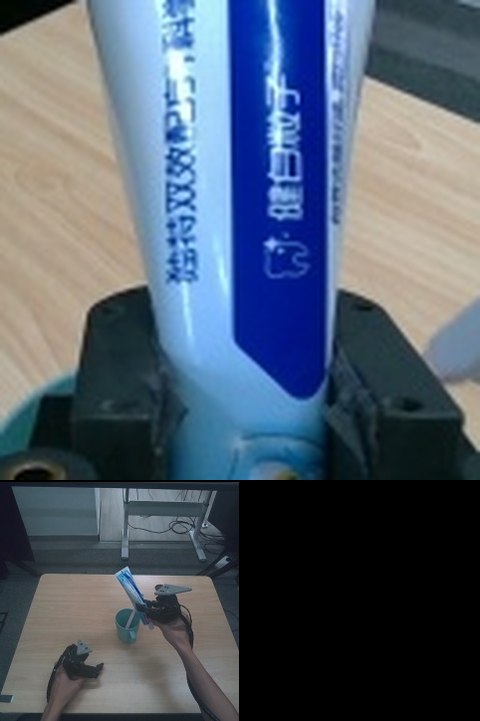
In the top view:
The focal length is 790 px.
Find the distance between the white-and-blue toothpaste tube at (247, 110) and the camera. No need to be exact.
8 centimetres

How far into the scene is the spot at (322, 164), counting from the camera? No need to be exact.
8 centimetres

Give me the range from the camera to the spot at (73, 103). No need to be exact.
48 centimetres

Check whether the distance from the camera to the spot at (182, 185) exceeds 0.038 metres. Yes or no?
yes

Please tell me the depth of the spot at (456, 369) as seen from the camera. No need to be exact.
16 centimetres

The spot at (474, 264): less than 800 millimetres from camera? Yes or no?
yes

